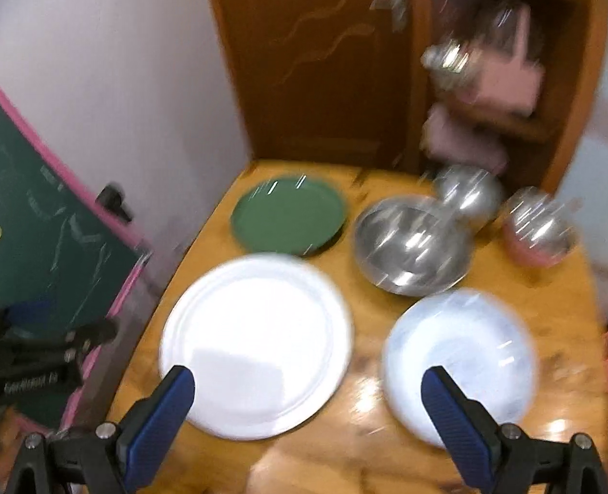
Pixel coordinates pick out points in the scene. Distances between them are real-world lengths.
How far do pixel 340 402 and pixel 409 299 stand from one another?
5.95 inches

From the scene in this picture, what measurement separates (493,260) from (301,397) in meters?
0.324

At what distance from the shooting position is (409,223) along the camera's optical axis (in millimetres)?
388

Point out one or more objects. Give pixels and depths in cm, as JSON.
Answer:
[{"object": "blue plate", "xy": [459, 365], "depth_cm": 27.3}, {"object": "white plate", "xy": [255, 344], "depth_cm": 33.1}]

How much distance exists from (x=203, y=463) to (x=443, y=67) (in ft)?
3.971

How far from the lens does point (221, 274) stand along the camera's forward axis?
1.262 ft

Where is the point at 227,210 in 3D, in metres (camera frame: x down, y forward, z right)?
(-0.066, 0.498, -0.131)

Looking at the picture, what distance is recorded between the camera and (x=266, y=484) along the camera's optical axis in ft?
0.735

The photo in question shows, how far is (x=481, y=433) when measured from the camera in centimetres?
6.2

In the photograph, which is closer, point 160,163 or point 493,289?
point 493,289

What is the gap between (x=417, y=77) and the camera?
3.399 ft

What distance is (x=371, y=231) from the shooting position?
38.1cm

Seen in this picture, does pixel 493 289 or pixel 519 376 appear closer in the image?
pixel 519 376

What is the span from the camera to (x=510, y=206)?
1.150 ft

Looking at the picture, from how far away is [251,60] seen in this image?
120.5 centimetres

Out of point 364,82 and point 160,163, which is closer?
point 160,163

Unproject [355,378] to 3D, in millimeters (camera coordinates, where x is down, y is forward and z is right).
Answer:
(140, 290, 55)

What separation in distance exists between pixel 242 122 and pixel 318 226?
1310 mm
